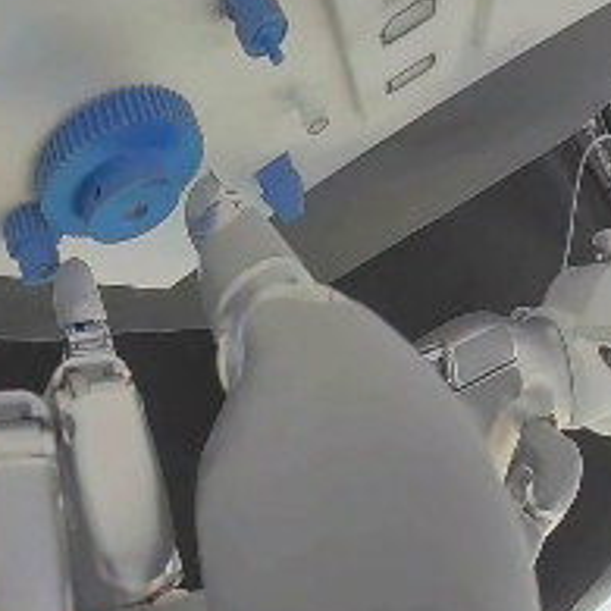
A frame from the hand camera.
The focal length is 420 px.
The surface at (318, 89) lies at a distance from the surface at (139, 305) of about 0.196 m.
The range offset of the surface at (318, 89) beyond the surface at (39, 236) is 0.046 m.
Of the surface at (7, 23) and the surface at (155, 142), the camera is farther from the surface at (155, 142).
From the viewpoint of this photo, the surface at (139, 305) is 0.299 m away.
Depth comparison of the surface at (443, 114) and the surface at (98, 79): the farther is the surface at (443, 114).
